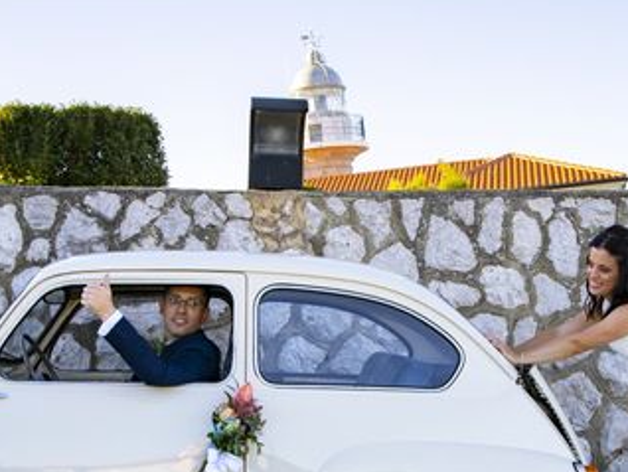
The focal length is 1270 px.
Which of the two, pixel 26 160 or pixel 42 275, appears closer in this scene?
pixel 42 275

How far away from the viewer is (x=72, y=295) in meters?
5.75

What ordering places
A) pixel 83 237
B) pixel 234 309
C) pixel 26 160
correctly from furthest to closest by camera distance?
1. pixel 26 160
2. pixel 83 237
3. pixel 234 309

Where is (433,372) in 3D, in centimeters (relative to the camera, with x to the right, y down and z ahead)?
(53, 61, 565)

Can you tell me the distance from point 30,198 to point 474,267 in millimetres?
2860

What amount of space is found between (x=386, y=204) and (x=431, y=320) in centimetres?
261

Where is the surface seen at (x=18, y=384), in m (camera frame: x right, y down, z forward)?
(-1.27, 0.64, 5.46)

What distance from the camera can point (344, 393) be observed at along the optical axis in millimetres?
5551

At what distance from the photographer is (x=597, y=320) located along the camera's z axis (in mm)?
6389

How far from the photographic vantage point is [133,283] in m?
5.68

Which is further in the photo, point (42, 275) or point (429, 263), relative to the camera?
point (429, 263)

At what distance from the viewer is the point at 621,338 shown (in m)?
6.24

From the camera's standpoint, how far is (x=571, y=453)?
18.3 feet

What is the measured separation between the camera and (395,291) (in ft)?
18.7

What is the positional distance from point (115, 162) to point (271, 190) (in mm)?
5402

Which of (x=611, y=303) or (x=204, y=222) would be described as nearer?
(x=611, y=303)

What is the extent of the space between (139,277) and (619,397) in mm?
3738

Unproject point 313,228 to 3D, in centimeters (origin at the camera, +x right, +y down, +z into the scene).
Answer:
(-1, -5, 819)

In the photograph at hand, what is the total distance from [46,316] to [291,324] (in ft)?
3.62

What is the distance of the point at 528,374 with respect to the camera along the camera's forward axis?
5.96m

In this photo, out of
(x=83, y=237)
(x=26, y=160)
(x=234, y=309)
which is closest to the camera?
(x=234, y=309)

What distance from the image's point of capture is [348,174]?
6189cm

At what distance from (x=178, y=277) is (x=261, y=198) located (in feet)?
8.43
